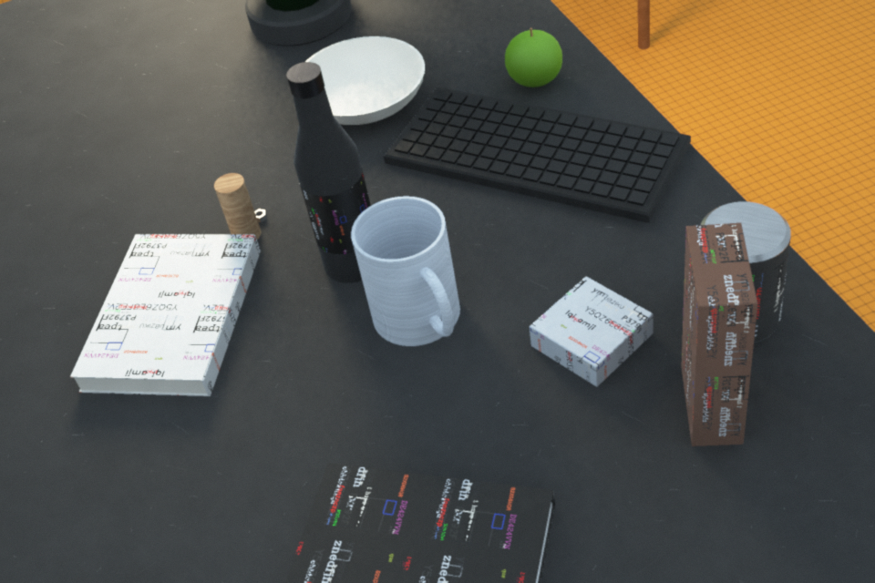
Prompt: distance camera the book @ (169, 315)
Response: It's roughly 42.9in from the lens.

Prompt: Which is the more faraway one, the box @ (717, 332) or the bowl @ (369, 77)?
Response: That's the bowl.

Prompt: Which of point (25, 242) or the mug @ (408, 280) is the shorter distance from the camera?
Response: Closer: the mug @ (408, 280)

Prompt: What's the range from the camera to point (391, 352)?
Response: I'd estimate 41.4in.

Prompt: is the camera less than 31in away from point (223, 303)
Response: no

Prompt: What is the distance between the camera and point (692, 296)?
Response: Roughly 33.7in from the viewpoint.

